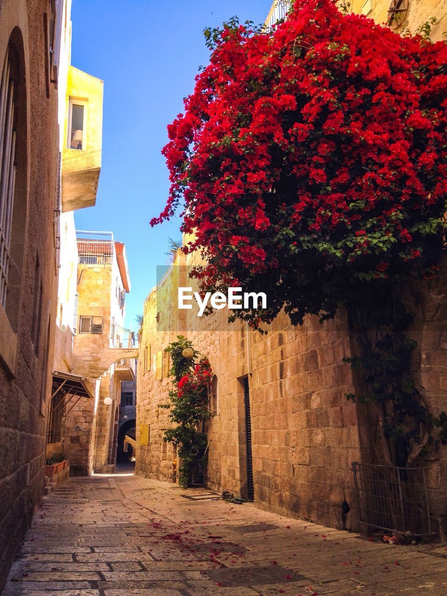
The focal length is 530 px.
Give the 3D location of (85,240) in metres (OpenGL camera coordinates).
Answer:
(-7.73, 3.25, -29.62)

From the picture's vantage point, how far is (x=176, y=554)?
16.8 ft

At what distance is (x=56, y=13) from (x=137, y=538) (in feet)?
21.2

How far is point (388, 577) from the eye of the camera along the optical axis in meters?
4.03

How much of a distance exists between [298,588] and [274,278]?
289 cm

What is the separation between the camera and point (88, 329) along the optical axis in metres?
25.8

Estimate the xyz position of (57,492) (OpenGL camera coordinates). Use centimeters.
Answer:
(-397, -465, -1261)

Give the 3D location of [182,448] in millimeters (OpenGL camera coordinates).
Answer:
(-980, -3611, -12688)

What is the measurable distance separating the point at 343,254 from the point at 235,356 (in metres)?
5.81

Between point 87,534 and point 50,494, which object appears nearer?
point 87,534

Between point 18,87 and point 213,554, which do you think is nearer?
point 18,87

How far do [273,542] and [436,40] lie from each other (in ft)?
18.1

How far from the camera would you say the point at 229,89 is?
5055 mm

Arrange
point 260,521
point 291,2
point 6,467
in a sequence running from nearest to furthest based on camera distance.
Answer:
point 6,467, point 291,2, point 260,521

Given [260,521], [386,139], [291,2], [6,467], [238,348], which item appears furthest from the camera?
[238,348]

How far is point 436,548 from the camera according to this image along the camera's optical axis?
15.6 feet

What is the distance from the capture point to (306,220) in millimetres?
4945

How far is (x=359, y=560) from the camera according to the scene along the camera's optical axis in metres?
4.56

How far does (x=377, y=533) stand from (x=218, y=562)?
1831 mm

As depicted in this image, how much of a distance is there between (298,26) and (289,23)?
0.18 m

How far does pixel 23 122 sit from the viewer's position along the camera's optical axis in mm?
3592

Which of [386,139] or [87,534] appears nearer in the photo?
[386,139]

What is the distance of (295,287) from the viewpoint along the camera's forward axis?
5617mm
